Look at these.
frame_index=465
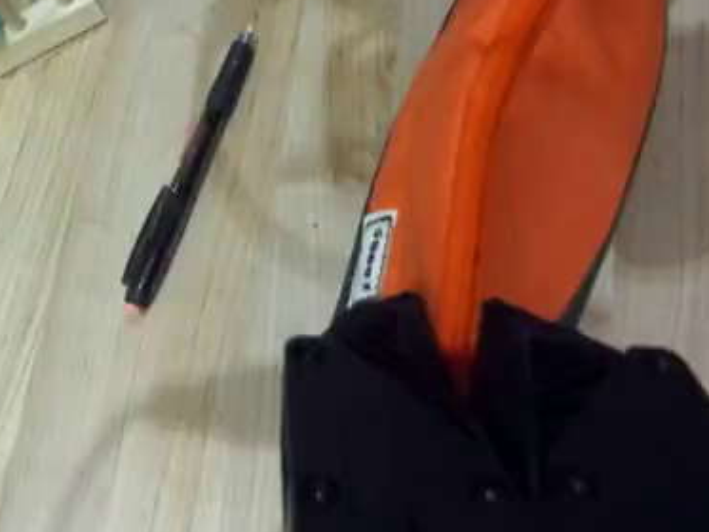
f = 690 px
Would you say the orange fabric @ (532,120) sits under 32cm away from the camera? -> yes
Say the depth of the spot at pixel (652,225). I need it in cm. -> 28.3cm
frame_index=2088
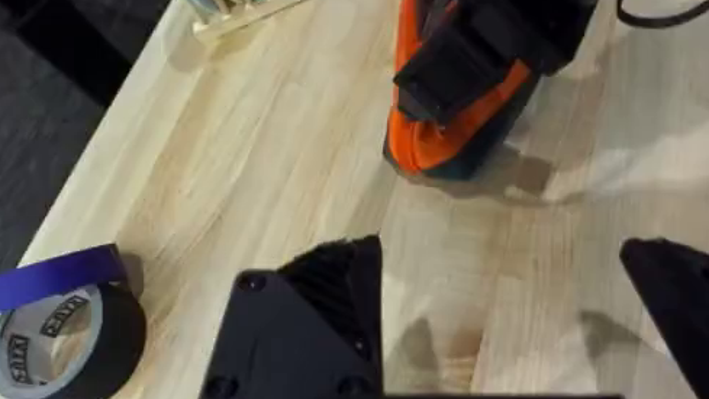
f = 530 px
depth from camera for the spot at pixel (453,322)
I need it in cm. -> 34.8cm
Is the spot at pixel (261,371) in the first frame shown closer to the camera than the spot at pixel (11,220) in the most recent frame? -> yes
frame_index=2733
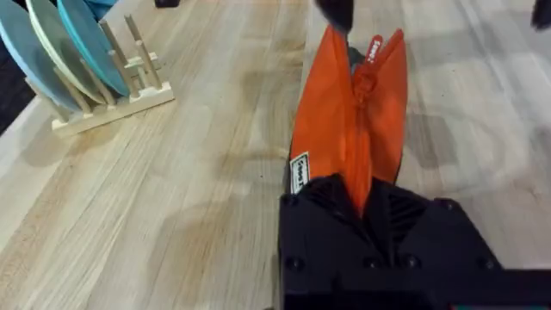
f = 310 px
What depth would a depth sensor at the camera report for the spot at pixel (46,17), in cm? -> 26.9cm
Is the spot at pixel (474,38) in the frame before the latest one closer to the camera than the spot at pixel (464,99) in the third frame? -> yes
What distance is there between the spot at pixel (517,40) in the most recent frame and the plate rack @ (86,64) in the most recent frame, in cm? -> 50.5cm
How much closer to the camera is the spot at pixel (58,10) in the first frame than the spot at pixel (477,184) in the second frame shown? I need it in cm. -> 7.8cm
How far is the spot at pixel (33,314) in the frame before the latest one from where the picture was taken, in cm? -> 41.7cm
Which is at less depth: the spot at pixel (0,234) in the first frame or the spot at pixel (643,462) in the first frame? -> the spot at pixel (643,462) in the first frame
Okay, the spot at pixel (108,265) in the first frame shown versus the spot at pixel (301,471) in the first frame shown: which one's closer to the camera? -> the spot at pixel (301,471) in the first frame shown
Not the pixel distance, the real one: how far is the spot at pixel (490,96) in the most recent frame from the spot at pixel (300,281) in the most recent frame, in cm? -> 34.7cm
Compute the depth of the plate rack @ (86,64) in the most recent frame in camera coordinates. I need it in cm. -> 28.5cm
